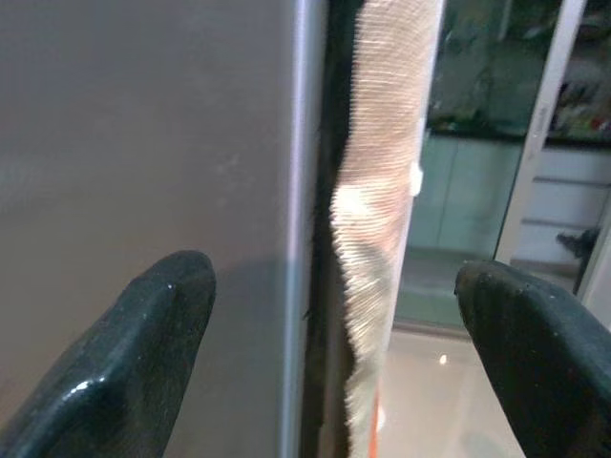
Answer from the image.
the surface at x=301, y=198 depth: 13.9 cm
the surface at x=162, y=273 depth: 7.8 cm
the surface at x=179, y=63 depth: 12.7 cm
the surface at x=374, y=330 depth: 15.7 cm
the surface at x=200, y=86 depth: 12.9 cm
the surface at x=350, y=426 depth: 17.2 cm
